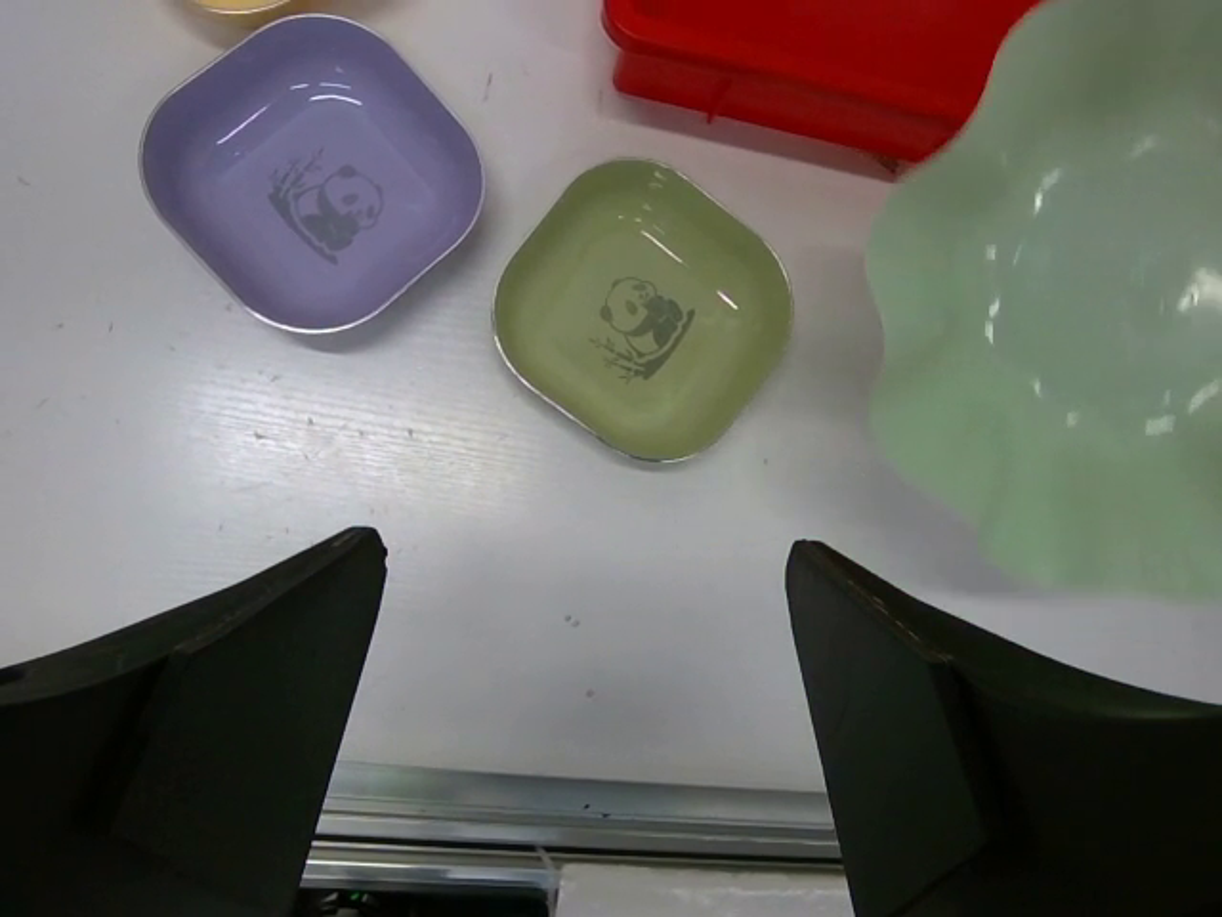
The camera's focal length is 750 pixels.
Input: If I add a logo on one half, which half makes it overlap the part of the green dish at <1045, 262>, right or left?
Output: right
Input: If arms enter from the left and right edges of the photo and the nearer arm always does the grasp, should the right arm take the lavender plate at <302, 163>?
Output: no
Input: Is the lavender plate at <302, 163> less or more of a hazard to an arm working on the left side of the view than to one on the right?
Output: more
